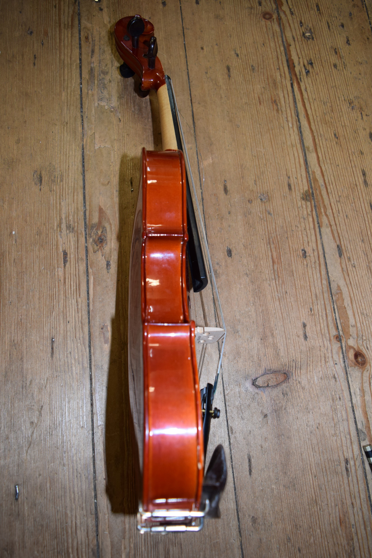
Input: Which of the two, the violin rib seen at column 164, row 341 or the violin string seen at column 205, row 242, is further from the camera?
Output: the violin string
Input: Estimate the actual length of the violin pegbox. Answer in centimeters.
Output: 9.3 centimeters
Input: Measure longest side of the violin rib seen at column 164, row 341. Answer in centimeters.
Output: 31.8 centimeters
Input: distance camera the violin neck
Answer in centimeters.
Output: 63.8 centimeters
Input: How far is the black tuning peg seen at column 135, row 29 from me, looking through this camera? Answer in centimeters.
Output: 62.5 centimeters
